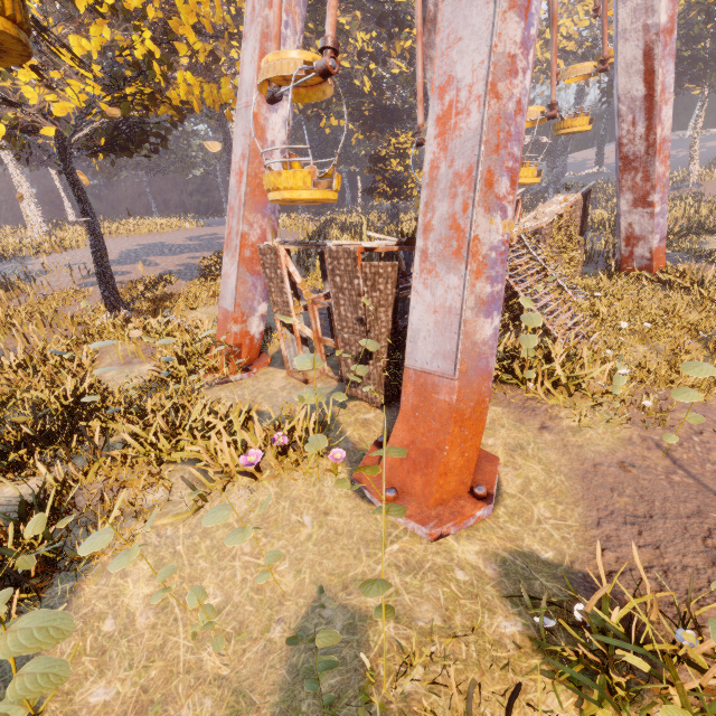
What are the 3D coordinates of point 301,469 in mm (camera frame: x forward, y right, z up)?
(6664, -1052, -2072)

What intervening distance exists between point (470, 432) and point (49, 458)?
8.89m

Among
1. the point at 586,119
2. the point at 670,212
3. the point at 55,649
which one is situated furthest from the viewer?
the point at 670,212

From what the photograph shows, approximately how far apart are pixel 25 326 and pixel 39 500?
14119 mm

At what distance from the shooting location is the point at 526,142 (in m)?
50.2

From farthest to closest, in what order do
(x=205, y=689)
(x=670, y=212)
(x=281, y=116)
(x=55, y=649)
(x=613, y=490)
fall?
(x=670, y=212) > (x=281, y=116) > (x=613, y=490) > (x=55, y=649) > (x=205, y=689)

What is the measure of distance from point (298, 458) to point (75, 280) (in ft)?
80.5

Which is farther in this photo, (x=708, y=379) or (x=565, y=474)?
(x=708, y=379)

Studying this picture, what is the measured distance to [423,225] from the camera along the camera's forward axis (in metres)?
6.12

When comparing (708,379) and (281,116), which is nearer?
(708,379)

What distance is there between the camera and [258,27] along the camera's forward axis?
31.4 feet

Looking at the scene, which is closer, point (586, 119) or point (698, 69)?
point (586, 119)

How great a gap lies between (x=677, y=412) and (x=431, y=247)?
637cm

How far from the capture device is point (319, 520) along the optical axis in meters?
6.09

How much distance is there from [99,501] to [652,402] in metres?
11.2

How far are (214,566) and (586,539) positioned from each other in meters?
5.80

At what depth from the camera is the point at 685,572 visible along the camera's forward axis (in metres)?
4.60

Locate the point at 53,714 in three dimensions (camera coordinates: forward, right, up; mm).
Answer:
(4176, -3556, -4156)

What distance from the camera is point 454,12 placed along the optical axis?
218 inches

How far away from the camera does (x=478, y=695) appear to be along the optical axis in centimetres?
361

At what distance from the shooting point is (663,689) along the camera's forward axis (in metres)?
3.39

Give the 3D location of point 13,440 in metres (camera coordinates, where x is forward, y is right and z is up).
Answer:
(8.33, -8.00, -1.91)

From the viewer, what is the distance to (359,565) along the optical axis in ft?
17.7
